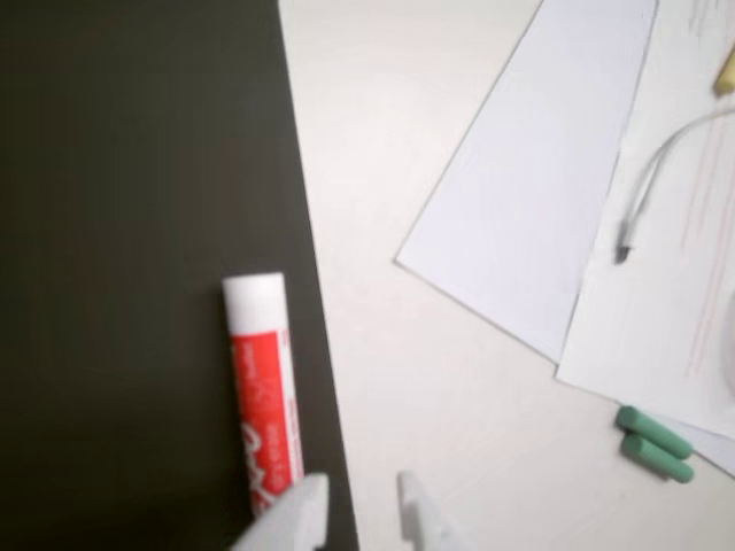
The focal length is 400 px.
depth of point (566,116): 18.3 cm
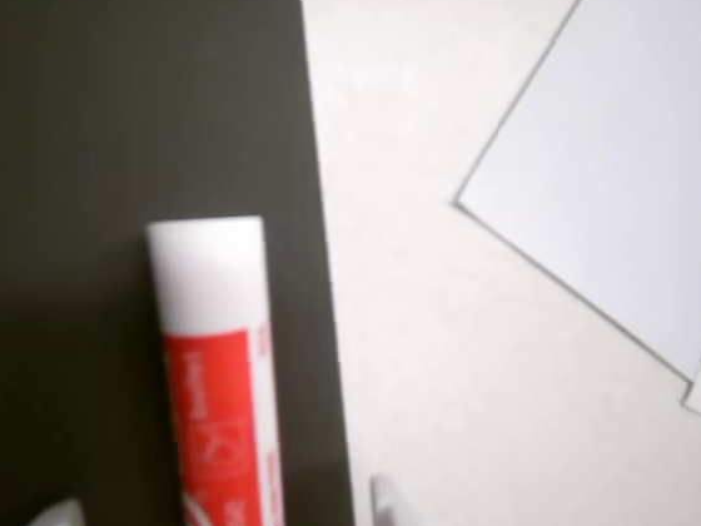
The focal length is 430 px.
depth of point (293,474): 10.6 cm
